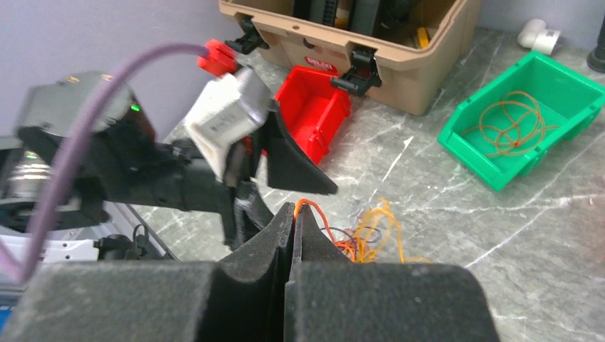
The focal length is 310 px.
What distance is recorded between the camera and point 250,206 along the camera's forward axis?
0.667 feet

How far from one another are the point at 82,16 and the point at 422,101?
0.626m

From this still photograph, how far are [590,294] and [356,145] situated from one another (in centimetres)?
37.9

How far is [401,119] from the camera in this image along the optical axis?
0.566 meters

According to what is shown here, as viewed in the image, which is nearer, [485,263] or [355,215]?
[485,263]

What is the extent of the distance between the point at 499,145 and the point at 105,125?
1.696 ft

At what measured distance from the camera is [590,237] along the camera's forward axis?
0.401 m

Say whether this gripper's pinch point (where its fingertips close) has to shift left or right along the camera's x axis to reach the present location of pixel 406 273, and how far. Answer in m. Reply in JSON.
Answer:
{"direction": "right", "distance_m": 0.016}

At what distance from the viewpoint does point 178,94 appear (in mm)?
767

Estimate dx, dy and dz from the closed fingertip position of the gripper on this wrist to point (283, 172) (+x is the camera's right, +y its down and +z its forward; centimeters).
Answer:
(-2.0, -1.6, 17.4)

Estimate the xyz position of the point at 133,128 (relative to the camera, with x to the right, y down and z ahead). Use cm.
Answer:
(-11.7, -2.8, 20.7)

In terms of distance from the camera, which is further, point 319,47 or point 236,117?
point 319,47

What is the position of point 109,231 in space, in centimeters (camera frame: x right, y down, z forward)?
(-43.3, 13.4, 66.9)

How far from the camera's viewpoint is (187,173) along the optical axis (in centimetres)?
24.9

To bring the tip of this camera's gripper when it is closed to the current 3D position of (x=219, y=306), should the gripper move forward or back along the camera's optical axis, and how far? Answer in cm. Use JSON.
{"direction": "back", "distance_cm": 11.3}

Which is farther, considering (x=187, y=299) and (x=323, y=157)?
(x=323, y=157)

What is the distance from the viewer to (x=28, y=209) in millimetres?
230

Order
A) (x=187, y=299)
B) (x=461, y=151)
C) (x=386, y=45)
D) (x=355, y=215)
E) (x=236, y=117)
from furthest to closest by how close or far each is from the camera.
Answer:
(x=355, y=215) → (x=461, y=151) → (x=386, y=45) → (x=236, y=117) → (x=187, y=299)

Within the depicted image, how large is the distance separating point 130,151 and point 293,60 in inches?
19.60

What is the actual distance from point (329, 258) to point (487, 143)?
0.501 metres

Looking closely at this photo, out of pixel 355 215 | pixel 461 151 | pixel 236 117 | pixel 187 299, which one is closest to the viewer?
pixel 187 299

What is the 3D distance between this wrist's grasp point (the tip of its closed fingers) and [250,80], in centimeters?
9.4

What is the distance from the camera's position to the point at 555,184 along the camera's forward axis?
439 millimetres

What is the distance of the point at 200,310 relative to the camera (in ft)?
0.101

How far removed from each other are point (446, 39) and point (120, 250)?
0.569 metres

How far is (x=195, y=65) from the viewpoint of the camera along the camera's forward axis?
77.0cm

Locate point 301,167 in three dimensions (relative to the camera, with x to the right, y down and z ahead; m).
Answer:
(-0.007, -0.002, 0.316)
